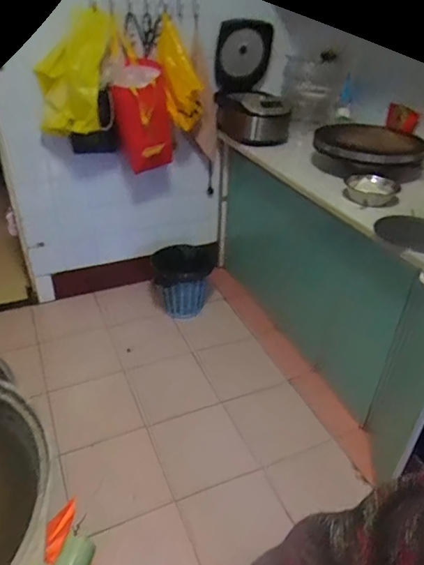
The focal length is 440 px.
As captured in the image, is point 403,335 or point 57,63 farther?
point 57,63

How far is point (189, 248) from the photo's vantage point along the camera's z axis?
202.1 cm

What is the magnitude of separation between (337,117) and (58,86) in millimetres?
1096

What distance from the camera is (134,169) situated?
1725 millimetres

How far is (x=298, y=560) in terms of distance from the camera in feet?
0.890

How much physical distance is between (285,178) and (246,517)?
1.068 meters

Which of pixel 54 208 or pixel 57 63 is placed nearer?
pixel 57 63

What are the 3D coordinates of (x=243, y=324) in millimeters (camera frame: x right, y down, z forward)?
(145, 193, 2017)

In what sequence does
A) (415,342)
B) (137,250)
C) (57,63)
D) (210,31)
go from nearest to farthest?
(415,342), (57,63), (210,31), (137,250)

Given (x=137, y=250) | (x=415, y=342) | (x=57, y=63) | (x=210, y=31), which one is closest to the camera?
(x=415, y=342)

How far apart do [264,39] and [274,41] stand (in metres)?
0.052

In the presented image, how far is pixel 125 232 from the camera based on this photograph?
6.240ft

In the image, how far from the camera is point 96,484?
133.5 centimetres

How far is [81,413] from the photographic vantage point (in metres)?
1.601

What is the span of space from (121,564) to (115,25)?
63.95 inches

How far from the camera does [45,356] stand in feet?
5.855

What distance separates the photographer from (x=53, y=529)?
842mm

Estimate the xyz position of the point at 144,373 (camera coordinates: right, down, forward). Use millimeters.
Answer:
(-256, 342, 1656)

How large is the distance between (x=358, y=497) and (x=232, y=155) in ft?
4.215

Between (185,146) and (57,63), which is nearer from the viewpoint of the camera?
(57,63)

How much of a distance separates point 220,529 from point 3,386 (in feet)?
3.276

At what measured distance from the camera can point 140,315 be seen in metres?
1.942

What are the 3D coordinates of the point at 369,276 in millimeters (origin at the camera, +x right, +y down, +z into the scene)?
(463, -17, 1298)
